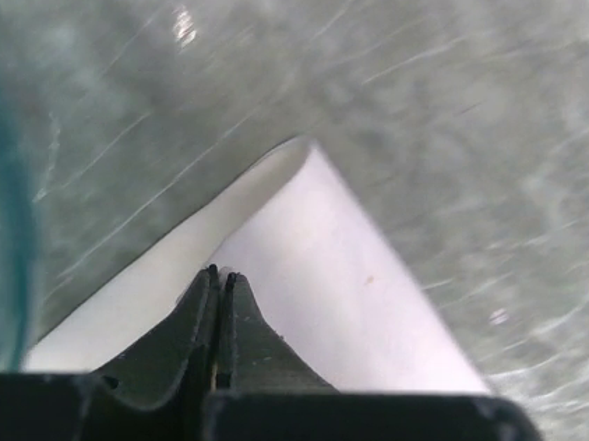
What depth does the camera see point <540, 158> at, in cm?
22.3 centimetres.

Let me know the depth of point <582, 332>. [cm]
26.3 centimetres.

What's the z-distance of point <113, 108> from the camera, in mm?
170 millimetres.

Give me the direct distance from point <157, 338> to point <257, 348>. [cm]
1.8 centimetres.

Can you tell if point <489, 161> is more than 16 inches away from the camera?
No.

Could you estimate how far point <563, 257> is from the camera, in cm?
24.4 centimetres.

